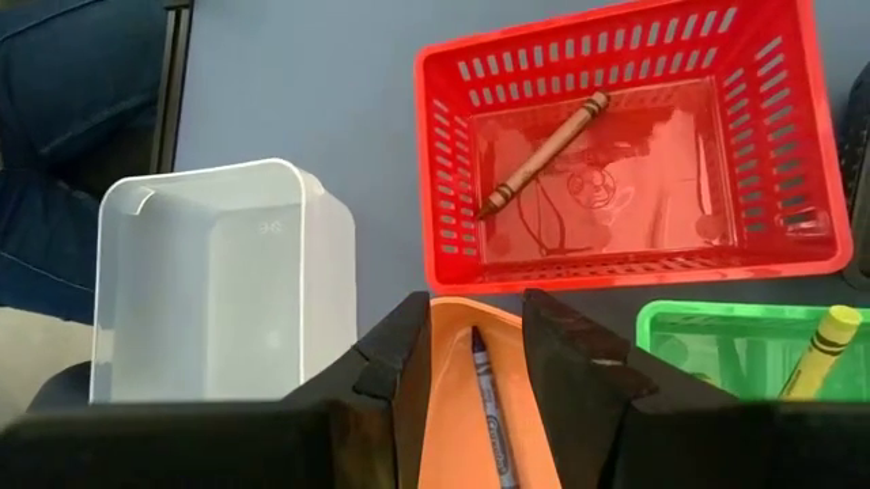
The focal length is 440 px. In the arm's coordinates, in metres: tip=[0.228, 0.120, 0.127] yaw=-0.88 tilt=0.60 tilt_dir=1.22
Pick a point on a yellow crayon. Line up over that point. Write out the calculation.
Yellow crayon: at (840, 321)
Going straight down, the gripper lands at: (532, 312)
Offset right in the image ~ 0.102 m
Offset up in the image ~ -0.002 m
Image right, in the arm's axes = (cos(yaw), sin(yaw)) = (cos(-0.88), sin(-0.88)) = (0.637, -0.771)
Image up, in the arm's axes = (-sin(yaw), cos(yaw)) = (0.771, 0.637)
Move = offset right * image right + offset up * image up = 0.102 * (0.637, -0.771) + (-0.002) * (0.771, 0.637) = (0.063, -0.080) m
New position = tip + move = (0.228, 0.120) + (0.063, -0.080) = (0.291, 0.040) m
Length of the move = sqrt(0.063**2 + (-0.080)**2) = 0.102 m
Lined up before moving (within 0.02 m)? 0.102 >= 0.02, so no
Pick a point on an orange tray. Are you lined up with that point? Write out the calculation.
Orange tray: at (457, 466)
Going straight down, the gripper lands at: (532, 312)
Offset right in the image ~ -0.041 m
Offset up in the image ~ -0.079 m
Image right, in the arm's axes = (cos(yaw), sin(yaw)) = (cos(-0.88), sin(-0.88)) = (0.637, -0.771)
Image up, in the arm's axes = (-sin(yaw), cos(yaw)) = (0.771, 0.637)
Move = offset right * image right + offset up * image up = -0.041 * (0.637, -0.771) + (-0.079) * (0.771, 0.637) = (-0.087, -0.019) m
New position = tip + move = (0.228, 0.120) + (-0.087, -0.019) = (0.141, 0.101) m
Length of the move = sqrt((-0.087)**2 + (-0.019)**2) = 0.089 m
Lined up (within 0.02 m)? 0.089 >= 0.02, so no
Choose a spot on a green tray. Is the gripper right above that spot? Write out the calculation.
Green tray: at (736, 344)
Going straight down, the gripper lands at: (532, 312)
Offset right in the image ~ 0.091 m
Offset up in the image ~ -0.014 m
Image right, in the arm's axes = (cos(yaw), sin(yaw)) = (cos(-0.88), sin(-0.88)) = (0.637, -0.771)
Image up, in the arm's axes = (-sin(yaw), cos(yaw)) = (0.771, 0.637)
Move = offset right * image right + offset up * image up = 0.091 * (0.637, -0.771) + (-0.014) * (0.771, 0.637) = (0.047, -0.079) m
New position = tip + move = (0.228, 0.120) + (0.047, -0.079) = (0.275, 0.041) m
Length of the move = sqrt(0.047**2 + (-0.079)**2) = 0.092 m
Lined up (within 0.02 m)? 0.092 >= 0.02, so no
